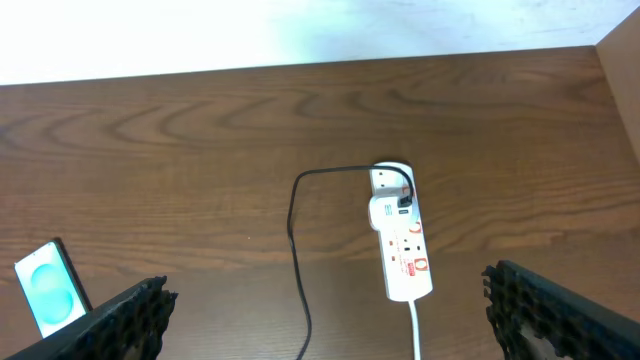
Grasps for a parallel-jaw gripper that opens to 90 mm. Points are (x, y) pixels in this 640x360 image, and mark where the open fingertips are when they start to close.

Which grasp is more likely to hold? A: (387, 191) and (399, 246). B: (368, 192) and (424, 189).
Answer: A

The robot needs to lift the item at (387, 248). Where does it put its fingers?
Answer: [[373, 250], [428, 245]]

